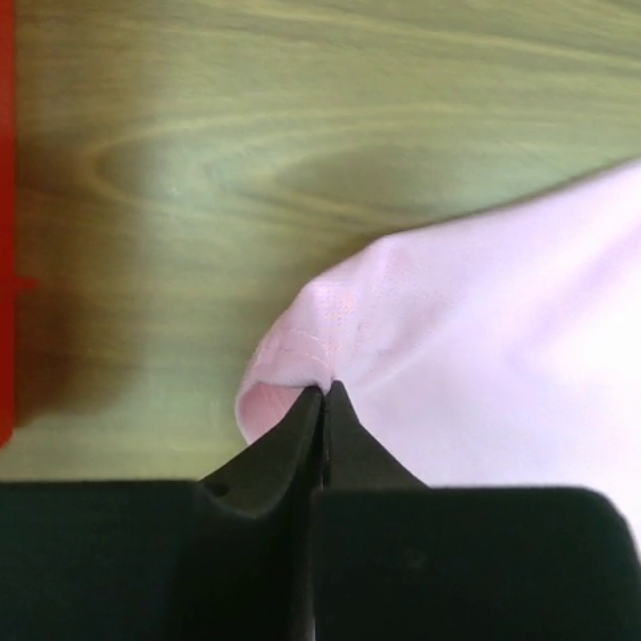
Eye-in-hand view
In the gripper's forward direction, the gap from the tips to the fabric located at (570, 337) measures 3.2 cm.
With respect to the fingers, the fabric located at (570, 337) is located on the right.
